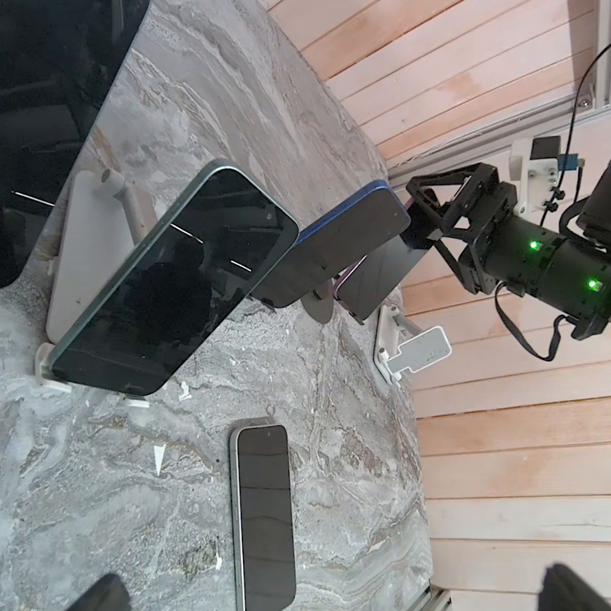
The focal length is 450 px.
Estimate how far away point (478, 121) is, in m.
0.802
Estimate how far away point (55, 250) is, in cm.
26.8
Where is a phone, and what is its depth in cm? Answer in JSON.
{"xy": [224, 233], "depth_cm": 23.6}
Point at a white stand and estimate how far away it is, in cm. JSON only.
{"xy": [397, 358], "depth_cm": 66.2}
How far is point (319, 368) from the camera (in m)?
0.517
